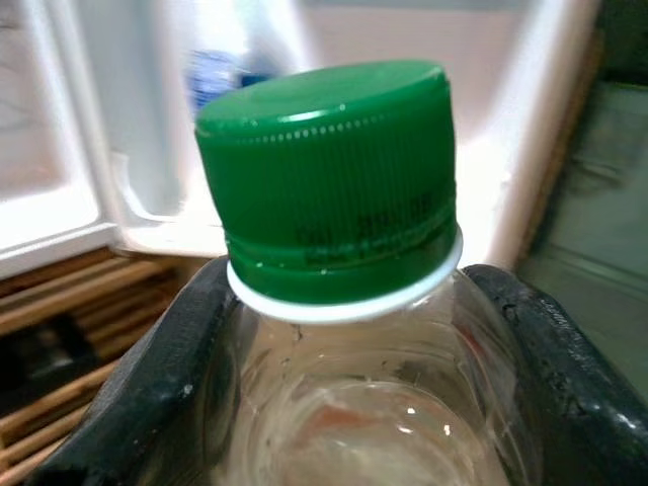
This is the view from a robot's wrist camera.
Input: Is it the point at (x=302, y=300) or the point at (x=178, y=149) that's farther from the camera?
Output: the point at (x=178, y=149)
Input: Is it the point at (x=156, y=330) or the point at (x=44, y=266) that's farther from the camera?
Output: the point at (x=44, y=266)
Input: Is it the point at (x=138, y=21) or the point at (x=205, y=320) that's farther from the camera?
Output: the point at (x=138, y=21)
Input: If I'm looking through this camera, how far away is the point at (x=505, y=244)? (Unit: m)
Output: 0.295 metres
